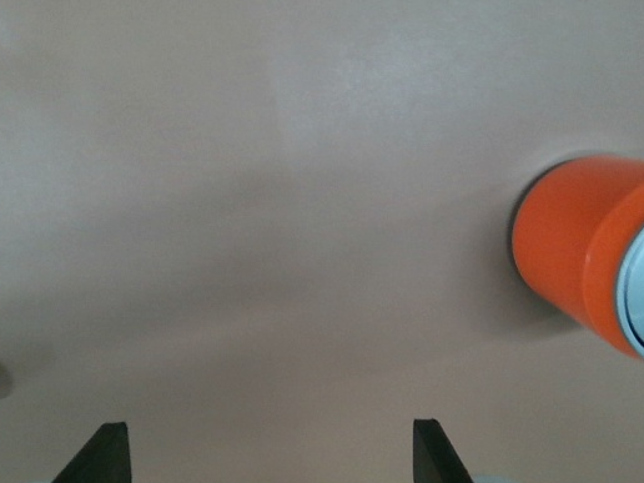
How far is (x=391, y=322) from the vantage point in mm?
623

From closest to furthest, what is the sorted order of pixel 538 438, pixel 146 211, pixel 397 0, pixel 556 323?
pixel 397 0 < pixel 146 211 < pixel 556 323 < pixel 538 438

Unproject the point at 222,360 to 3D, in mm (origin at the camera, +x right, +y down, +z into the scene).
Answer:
(-132, 158, 634)

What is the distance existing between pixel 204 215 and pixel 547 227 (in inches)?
15.21

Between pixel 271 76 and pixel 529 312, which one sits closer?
pixel 271 76

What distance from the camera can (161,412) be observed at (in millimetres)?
653

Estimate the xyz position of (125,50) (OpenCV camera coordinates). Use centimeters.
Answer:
(-22.3, -21.7, 54.1)

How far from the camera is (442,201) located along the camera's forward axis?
0.586 meters

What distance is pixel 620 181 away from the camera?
446mm

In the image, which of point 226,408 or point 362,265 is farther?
point 226,408

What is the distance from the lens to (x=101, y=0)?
528 millimetres

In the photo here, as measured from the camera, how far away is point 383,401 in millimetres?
651

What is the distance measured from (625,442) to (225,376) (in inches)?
21.94

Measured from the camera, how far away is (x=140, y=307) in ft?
2.020

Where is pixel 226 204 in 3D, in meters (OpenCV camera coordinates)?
(-0.116, -0.045, 0.585)

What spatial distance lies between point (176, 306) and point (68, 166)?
21.6 cm

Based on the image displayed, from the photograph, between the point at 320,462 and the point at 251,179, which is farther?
the point at 320,462

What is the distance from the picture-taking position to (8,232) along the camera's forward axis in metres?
0.590

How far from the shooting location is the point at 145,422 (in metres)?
0.656

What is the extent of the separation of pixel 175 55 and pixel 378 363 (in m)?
0.453

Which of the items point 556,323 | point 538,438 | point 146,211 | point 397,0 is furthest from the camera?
point 538,438

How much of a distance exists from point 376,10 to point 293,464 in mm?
595

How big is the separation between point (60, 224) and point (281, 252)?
278 millimetres
